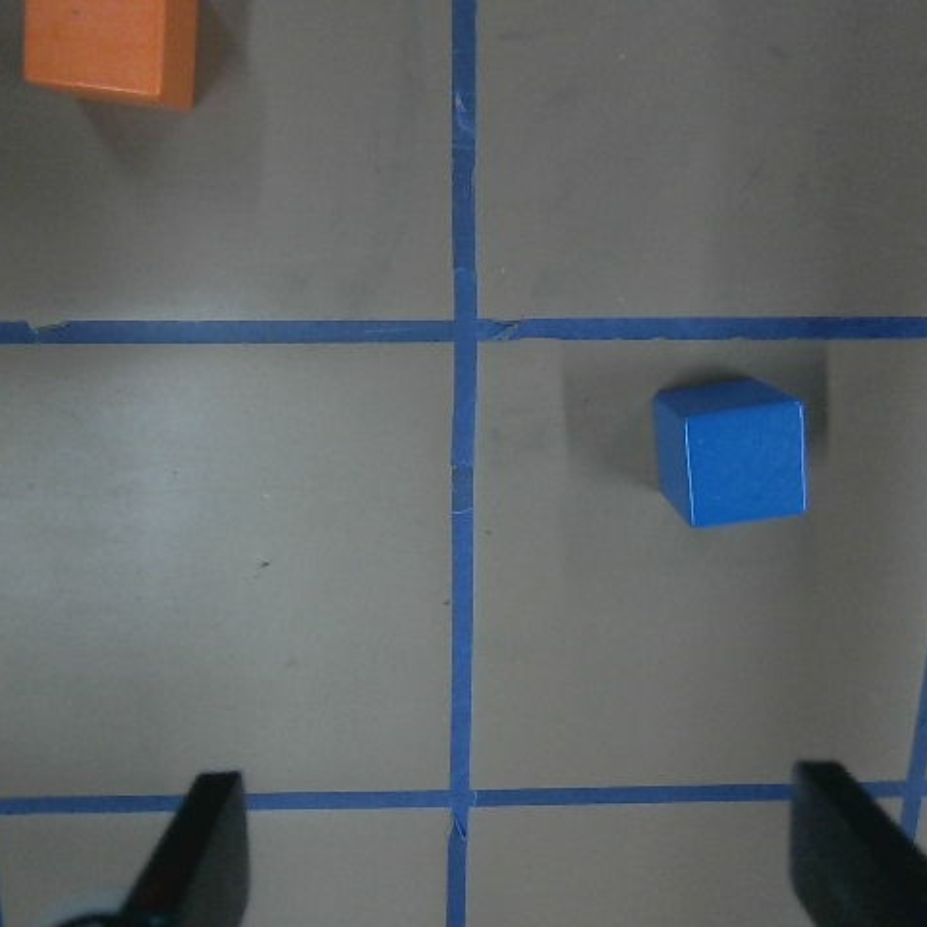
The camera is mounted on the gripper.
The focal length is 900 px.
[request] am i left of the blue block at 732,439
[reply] yes
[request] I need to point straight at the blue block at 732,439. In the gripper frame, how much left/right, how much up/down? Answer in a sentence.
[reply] The alignment correction needed for the blue block at 732,439 in the gripper's own frame is 103 millimeters to the right and 45 millimeters up.
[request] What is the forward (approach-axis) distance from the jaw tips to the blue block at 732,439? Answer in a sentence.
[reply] Along the gripper's pointing direction, the blue block at 732,439 lies ahead of the fingertips by 209 millimeters.
